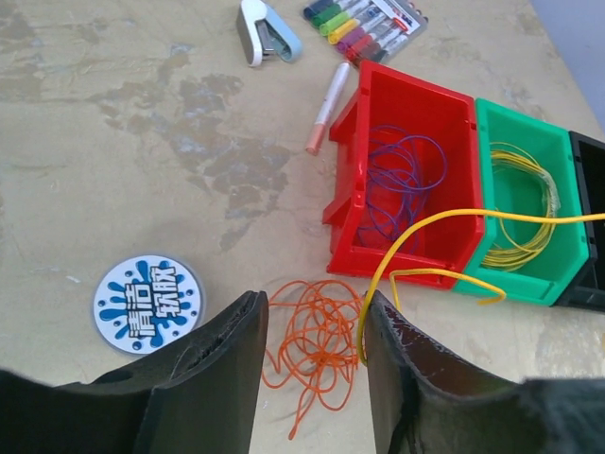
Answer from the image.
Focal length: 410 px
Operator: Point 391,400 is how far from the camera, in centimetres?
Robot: 7.4
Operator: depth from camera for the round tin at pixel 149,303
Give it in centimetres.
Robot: 24.8
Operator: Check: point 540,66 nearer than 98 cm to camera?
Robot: Yes.
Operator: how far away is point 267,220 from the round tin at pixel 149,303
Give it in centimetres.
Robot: 13.8
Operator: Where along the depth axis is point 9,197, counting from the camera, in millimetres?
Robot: 309
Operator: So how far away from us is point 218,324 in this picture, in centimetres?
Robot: 10.6
